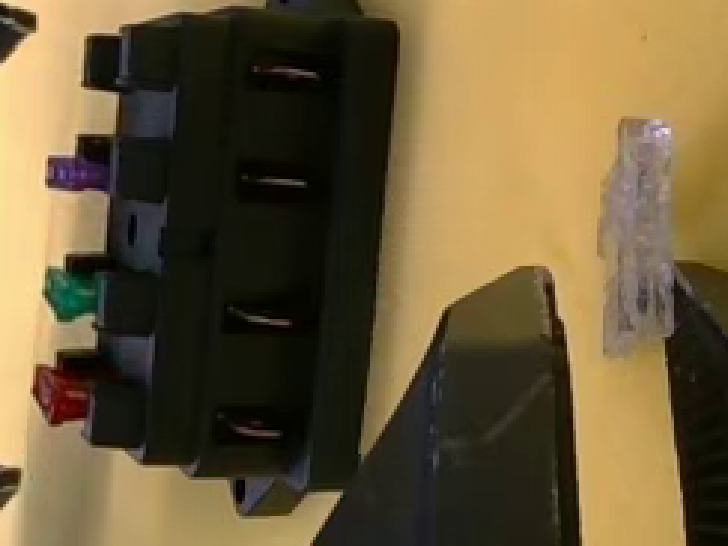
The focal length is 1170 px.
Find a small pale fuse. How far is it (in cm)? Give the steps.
Pixel: (634, 240)
Opposite edges: (637, 117), (637, 350)
Size in the image = 350 − 117 = 233 px
Actual size ≈ 2.0 cm
Depth = focal length × actual size ÷ size in the image = 1170 × 2.0 ÷ 233 = 10.0 cm
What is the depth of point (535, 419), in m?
0.074
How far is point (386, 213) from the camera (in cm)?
16.6
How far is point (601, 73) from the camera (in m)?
0.123
